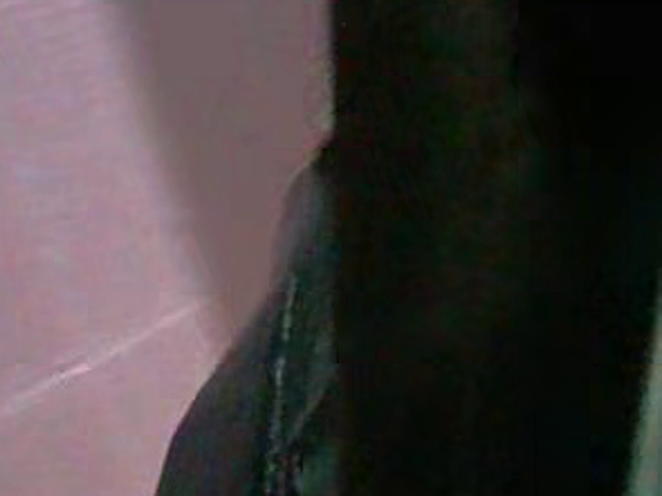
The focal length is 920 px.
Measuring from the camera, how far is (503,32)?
0.161 feet

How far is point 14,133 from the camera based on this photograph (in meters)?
0.361

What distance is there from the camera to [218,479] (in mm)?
66

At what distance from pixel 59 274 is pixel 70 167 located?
47mm

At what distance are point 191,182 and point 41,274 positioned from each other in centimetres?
7.8

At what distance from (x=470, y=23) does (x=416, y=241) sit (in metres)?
0.014

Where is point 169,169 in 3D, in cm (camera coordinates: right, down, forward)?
(-7.2, -3.6, 41.4)

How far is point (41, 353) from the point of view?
0.401m

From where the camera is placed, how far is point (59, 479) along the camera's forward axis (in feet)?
1.402

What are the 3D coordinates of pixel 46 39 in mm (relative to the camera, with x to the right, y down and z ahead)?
(-111, -81, 357)

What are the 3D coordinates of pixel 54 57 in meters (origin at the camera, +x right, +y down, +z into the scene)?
(-0.108, -0.075, 0.361)

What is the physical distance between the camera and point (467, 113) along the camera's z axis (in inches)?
2.01

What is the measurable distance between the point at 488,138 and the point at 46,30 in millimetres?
336

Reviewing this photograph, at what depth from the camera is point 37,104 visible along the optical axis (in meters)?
0.363

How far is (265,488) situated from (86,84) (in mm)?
335

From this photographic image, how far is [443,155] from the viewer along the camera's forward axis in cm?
5.3

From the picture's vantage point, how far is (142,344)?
435mm
